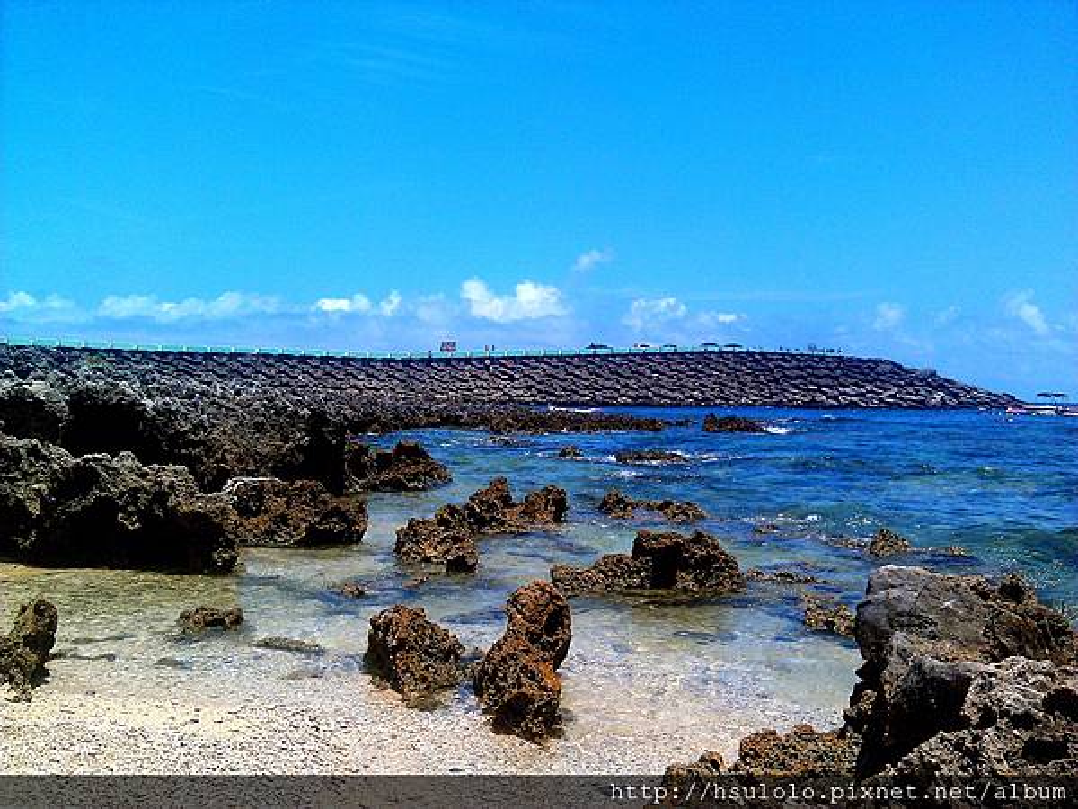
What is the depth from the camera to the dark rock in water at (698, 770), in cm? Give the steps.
Opposite edges: (662, 782), (724, 759)
Actual size parallel to the image plane ≈ 33.4 cm
Size in the image = √((724 - 662)² + (782 - 759)²) = 66 px
Focal length ≈ 900 px
Depth = focal length · actual size / size in the image = 900 · 33.4 / 66 = 455.5 cm
